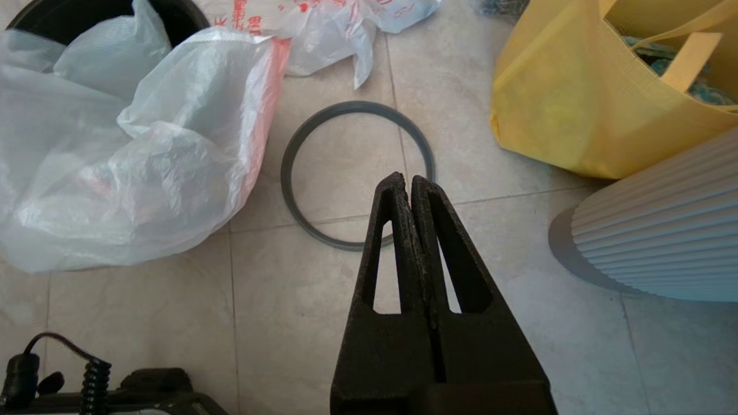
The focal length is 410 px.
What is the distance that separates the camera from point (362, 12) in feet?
2.13

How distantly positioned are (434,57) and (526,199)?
0.30 m

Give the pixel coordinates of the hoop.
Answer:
[295,183]

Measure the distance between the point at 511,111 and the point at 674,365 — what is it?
0.47 meters

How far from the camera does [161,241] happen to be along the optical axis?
1.397 ft

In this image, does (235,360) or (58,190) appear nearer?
(58,190)

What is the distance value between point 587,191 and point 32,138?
759 millimetres

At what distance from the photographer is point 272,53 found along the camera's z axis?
48.0 centimetres

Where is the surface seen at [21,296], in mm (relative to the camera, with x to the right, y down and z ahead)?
(-575, 147, 670)

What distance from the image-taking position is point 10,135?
41.1cm

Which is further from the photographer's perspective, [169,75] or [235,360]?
[235,360]

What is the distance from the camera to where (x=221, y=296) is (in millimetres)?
657

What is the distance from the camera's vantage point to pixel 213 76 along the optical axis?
0.45m

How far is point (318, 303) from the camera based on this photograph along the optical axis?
0.65m

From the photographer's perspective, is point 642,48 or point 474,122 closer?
point 642,48

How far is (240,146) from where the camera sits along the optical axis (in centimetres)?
48.7

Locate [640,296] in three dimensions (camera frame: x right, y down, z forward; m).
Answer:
(0.432, 0.142, 0.628)

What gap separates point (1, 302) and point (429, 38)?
0.85 m
